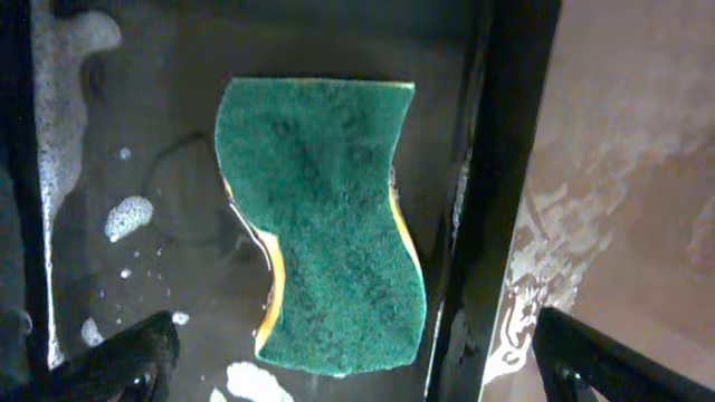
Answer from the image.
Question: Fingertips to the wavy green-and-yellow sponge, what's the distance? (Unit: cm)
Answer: 4.8 cm

